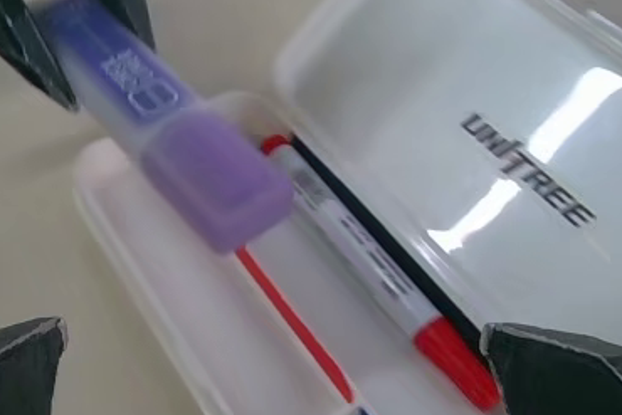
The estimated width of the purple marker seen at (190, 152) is 28 mm.
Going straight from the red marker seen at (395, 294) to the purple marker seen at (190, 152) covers 84 mm.
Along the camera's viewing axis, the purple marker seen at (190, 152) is 199 mm out.
